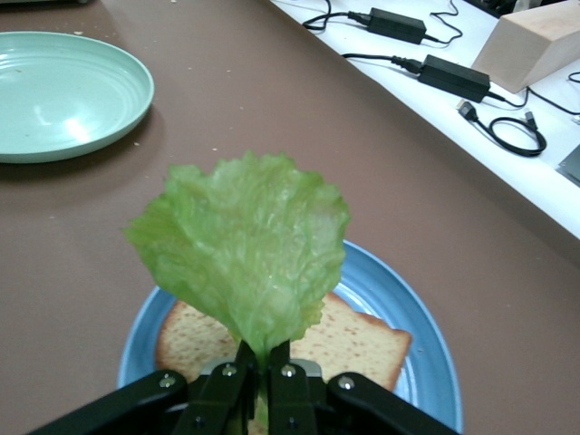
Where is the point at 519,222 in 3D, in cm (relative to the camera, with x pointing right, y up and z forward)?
(24.4, -0.3, 37.3)

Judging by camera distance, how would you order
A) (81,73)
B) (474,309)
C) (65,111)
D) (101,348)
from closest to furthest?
1. (101,348)
2. (474,309)
3. (65,111)
4. (81,73)

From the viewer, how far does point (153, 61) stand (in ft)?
1.395

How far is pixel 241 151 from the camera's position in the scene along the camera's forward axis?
352 mm

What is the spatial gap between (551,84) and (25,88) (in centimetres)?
84.1

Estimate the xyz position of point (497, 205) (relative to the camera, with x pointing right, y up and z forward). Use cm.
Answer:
(22.8, 1.6, 38.5)

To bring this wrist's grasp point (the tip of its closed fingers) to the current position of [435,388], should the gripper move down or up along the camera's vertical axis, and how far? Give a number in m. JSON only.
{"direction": "down", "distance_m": 0.046}

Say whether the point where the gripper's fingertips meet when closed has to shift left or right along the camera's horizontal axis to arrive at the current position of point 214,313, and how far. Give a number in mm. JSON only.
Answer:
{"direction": "left", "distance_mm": 20}

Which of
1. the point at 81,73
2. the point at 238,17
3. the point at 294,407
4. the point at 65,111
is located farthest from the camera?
the point at 238,17

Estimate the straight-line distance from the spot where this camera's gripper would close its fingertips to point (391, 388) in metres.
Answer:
0.094

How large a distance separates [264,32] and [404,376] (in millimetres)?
521

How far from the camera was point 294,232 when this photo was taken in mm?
138

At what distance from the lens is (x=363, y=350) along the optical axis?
220 millimetres

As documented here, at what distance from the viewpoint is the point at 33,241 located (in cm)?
24.3

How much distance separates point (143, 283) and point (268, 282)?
142mm

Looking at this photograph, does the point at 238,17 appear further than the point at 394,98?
Yes

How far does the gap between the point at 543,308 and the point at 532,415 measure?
0.101 meters

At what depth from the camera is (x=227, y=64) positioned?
1.495ft

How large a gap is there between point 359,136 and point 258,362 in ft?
1.091

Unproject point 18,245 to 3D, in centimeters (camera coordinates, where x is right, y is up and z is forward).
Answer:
(-18.9, -1.8, 24.0)

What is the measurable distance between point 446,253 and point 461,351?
3.64 inches

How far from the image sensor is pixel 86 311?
0.221 m

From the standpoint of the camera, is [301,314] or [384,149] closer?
[301,314]

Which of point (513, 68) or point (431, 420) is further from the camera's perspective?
point (513, 68)

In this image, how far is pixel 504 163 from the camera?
0.454m

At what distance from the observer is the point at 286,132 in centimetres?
38.8

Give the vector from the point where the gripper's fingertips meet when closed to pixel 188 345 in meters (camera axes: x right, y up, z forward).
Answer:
(-0.048, -0.011, 0.032)
